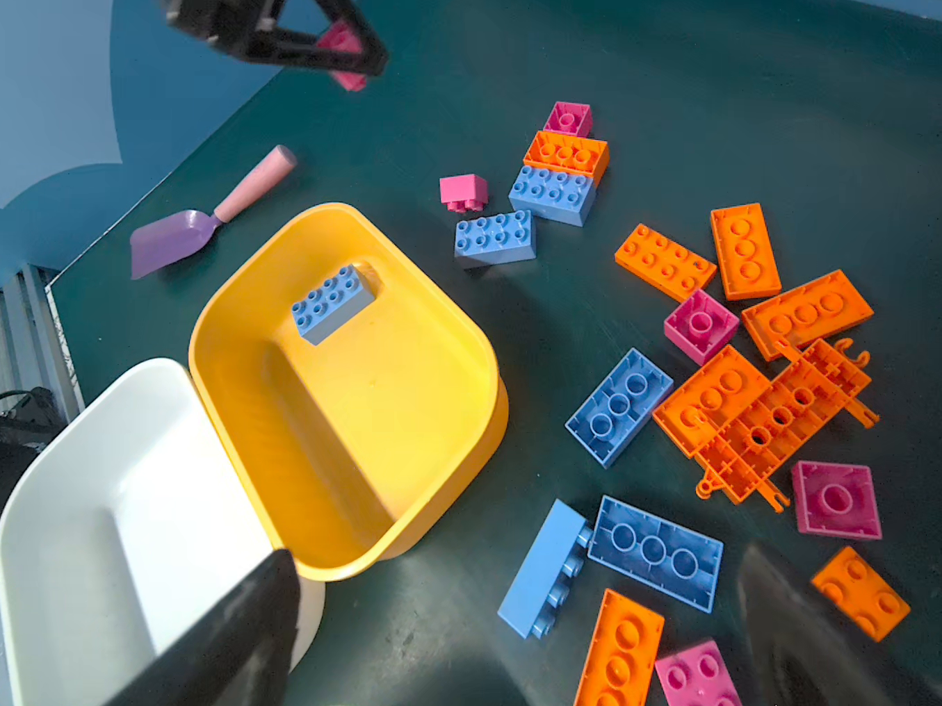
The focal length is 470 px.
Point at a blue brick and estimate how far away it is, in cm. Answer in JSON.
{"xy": [614, 413], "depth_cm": 28.2}
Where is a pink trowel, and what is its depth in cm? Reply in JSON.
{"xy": [178, 234], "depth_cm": 50.7}
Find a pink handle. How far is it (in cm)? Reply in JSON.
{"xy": [271, 170], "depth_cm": 49.9}
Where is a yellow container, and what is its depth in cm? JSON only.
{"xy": [359, 425], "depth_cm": 35.4}
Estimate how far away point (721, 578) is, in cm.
25.1
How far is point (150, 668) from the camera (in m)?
0.065
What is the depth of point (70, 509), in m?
0.360
